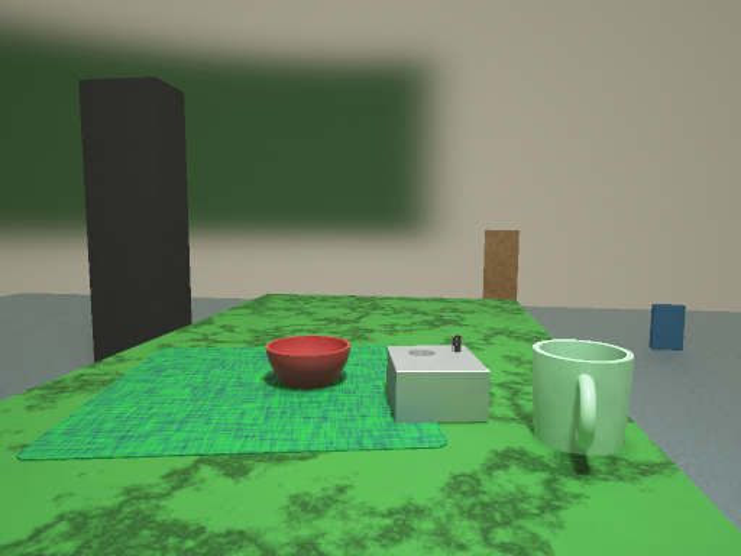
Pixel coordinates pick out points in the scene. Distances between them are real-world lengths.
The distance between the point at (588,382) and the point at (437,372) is 0.120 m.
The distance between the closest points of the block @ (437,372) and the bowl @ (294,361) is 0.040 m.
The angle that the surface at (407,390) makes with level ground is 90 degrees.
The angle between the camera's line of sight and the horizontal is 6 degrees.
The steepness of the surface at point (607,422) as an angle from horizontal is 86 degrees.
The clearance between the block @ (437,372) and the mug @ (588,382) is 0.033 m.
